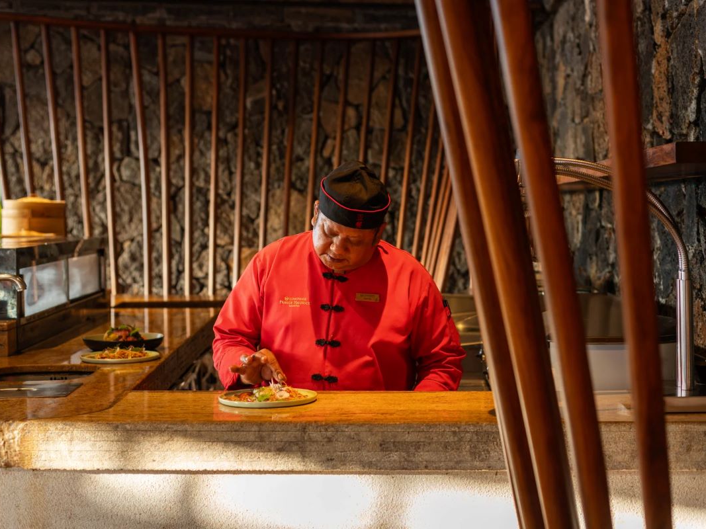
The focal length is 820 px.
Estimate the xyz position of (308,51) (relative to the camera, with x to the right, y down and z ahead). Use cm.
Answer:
(-32, -150, 573)

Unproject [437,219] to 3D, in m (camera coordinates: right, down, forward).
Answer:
(0.50, -0.27, 4.78)

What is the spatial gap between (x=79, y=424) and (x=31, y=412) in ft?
0.65

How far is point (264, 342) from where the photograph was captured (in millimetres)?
2697

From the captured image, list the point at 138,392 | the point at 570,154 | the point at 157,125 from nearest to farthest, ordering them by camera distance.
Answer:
1. the point at 138,392
2. the point at 570,154
3. the point at 157,125

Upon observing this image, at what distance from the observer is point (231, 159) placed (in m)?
5.82

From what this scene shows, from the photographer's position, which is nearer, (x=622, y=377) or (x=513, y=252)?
(x=513, y=252)

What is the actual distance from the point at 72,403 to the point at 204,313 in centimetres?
197

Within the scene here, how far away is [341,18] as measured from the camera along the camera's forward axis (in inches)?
225

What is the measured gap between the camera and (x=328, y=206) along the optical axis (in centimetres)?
251

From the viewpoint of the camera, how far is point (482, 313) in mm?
488

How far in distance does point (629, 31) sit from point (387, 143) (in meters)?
4.56

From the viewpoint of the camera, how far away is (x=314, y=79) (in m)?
5.79

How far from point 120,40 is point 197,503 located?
14.9 ft

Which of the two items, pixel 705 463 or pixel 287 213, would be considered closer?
pixel 705 463

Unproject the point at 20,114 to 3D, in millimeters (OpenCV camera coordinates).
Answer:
(-1771, -803, 4331)

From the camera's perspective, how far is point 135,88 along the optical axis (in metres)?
4.56

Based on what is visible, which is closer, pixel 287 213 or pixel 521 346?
pixel 521 346

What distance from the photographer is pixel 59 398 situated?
7.33 feet

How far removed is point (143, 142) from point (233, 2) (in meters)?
1.58

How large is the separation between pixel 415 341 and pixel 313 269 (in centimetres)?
42

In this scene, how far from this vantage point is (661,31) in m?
2.93

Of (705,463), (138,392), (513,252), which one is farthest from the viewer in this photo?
(138,392)
